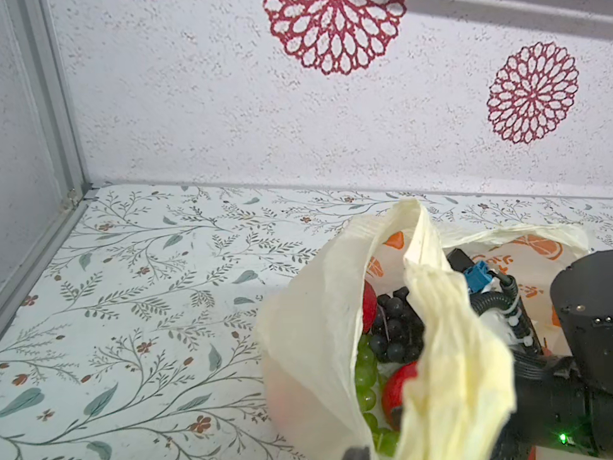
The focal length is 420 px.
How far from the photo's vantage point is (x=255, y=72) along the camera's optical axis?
2.133 feet

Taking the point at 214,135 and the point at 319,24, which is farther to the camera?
the point at 214,135

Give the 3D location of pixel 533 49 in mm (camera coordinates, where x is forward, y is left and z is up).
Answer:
(631, -371, 280)

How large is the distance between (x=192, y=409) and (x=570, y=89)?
0.728 metres

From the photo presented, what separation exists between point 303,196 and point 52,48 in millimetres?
363

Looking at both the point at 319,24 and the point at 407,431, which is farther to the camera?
the point at 319,24

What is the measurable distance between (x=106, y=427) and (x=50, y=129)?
0.421m

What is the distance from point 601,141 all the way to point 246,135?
0.661 meters

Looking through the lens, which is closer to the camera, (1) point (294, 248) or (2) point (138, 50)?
(1) point (294, 248)

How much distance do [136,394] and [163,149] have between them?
1.299ft

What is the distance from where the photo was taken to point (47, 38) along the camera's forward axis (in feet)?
1.999

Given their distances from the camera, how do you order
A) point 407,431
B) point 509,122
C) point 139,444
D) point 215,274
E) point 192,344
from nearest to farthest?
point 407,431 → point 139,444 → point 192,344 → point 215,274 → point 509,122

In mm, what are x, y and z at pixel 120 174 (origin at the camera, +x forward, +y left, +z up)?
(731, 276, 82)

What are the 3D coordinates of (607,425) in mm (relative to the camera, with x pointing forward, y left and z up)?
(190, -153, -94)

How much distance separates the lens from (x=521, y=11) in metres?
0.599

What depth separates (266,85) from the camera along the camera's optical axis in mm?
661

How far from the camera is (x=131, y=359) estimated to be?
0.443 metres

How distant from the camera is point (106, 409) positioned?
1.318ft

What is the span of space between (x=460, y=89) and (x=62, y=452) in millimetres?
650

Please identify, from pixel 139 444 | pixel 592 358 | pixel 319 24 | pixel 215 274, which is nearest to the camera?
pixel 592 358

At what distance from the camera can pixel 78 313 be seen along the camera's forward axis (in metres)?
0.486

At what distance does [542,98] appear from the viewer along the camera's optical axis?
675 millimetres

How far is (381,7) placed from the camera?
0.601m
